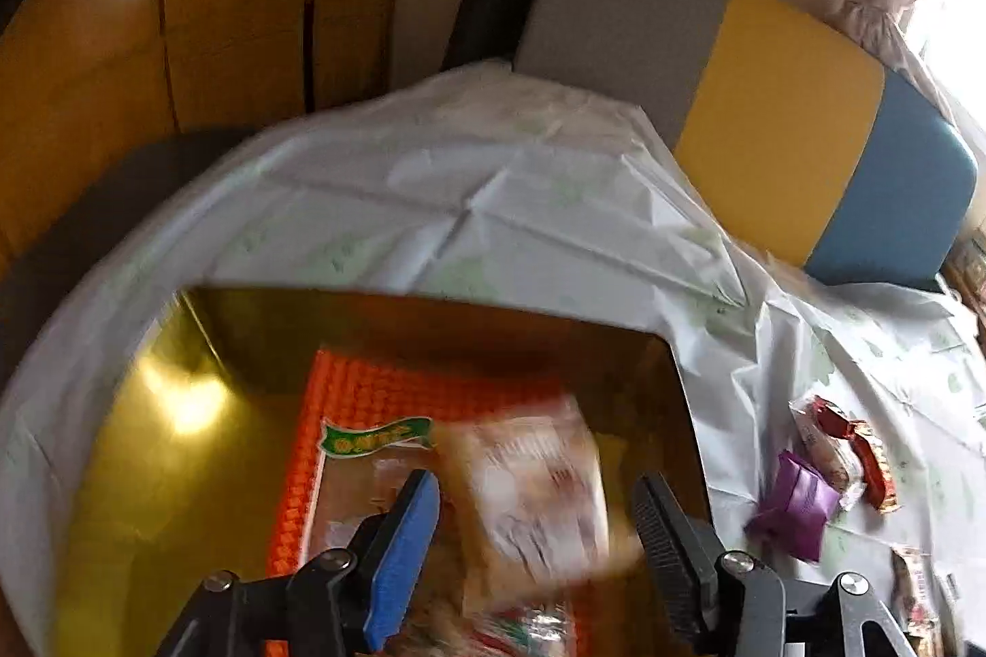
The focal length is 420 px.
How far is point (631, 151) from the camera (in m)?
0.43
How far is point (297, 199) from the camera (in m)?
0.30
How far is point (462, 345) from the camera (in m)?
0.21
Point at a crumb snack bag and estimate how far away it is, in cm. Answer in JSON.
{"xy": [520, 471], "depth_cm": 15.6}
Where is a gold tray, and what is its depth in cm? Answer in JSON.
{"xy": [184, 481], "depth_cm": 15.7}
